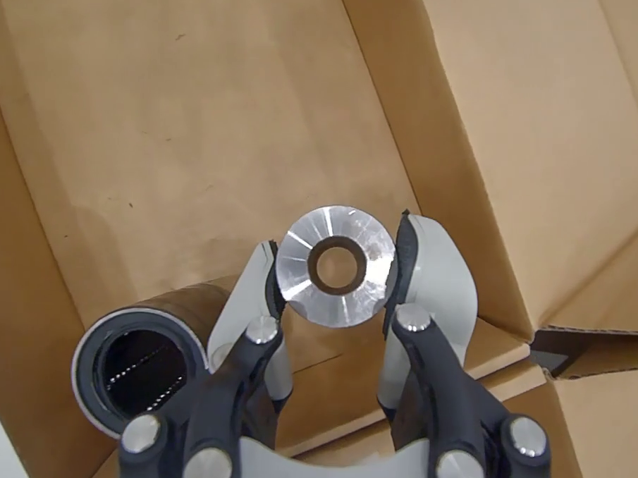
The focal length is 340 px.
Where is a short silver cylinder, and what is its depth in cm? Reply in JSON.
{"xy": [334, 226], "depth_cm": 10.9}
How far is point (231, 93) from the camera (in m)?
0.186
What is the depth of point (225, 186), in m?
0.188
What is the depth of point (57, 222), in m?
0.181
